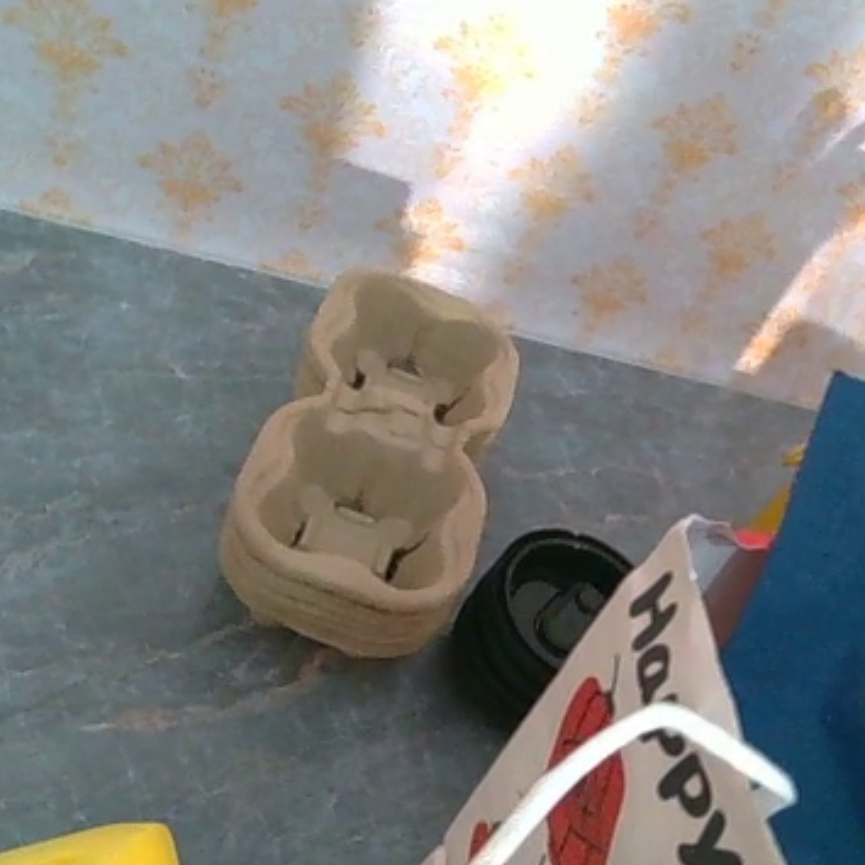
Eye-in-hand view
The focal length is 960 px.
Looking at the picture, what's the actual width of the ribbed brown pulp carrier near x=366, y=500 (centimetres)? I'd say 10.5 cm.
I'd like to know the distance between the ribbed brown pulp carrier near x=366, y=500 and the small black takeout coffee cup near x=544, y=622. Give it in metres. Around 0.103 m.
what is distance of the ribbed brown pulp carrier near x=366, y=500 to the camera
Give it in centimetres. Approximately 46.2 cm.
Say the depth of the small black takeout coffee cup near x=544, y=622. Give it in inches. Estimated at 17.8 in.
